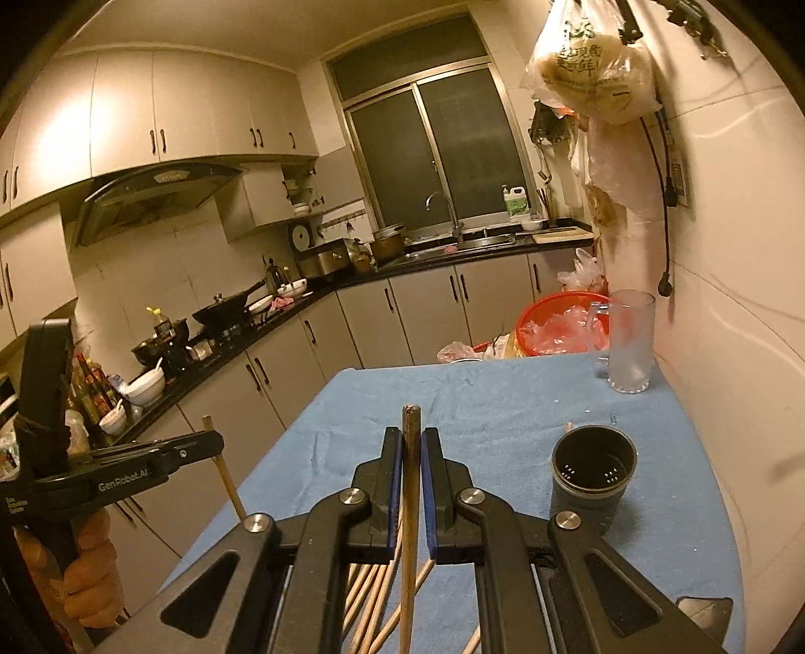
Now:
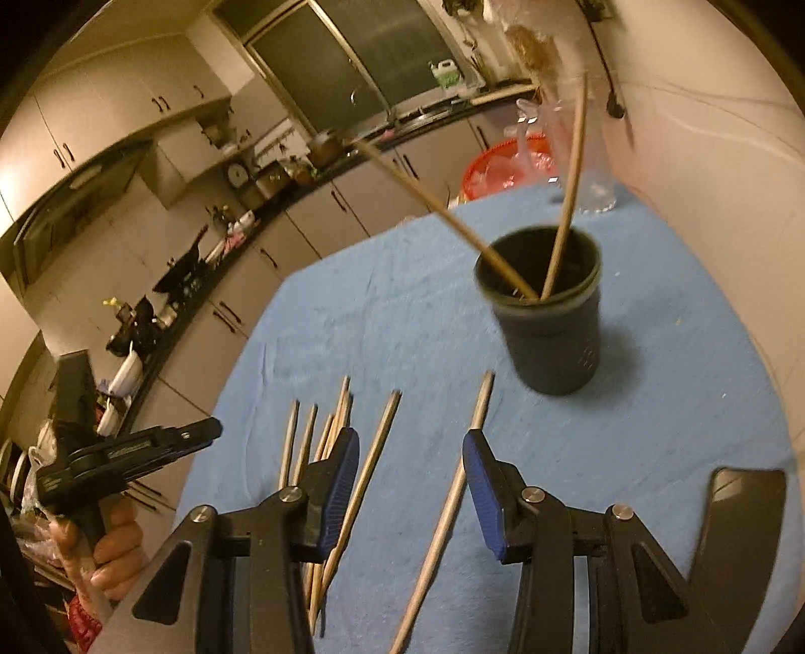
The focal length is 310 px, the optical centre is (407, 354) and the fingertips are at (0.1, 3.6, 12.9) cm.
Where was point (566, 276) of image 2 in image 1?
[609, 475]
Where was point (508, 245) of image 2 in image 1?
[574, 436]
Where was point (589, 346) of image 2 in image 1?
[612, 514]
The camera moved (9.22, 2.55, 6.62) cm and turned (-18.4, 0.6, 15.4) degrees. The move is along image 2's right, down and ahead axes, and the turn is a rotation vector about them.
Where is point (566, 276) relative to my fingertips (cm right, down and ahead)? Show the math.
In image 1: (609, 475)
Lens distortion: too large to triangulate
Estimated depth: about 19.2 cm
Right of the camera: about 11.1 cm
Down from the camera: about -5.5 cm
From the fingertips = (right, down, depth) - fingertips = (11.1, -5.5, 19.2) - (0.1, 3.6, 12.9) = (11.0, -9.1, 6.3) cm
If I closed now, would that point be between the fingertips? no
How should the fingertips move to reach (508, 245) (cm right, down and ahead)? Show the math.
In image 1: (574, 436)
Lens distortion: too large to triangulate
Estimated depth: about 19.7 cm
Right of the camera: about 7.0 cm
Down from the camera: about -7.6 cm
From the fingertips = (right, down, depth) - fingertips = (7.0, -7.6, 19.7) - (0.1, 3.6, 12.9) = (6.9, -11.2, 6.8) cm
If I closed now, would that point be between the fingertips? no
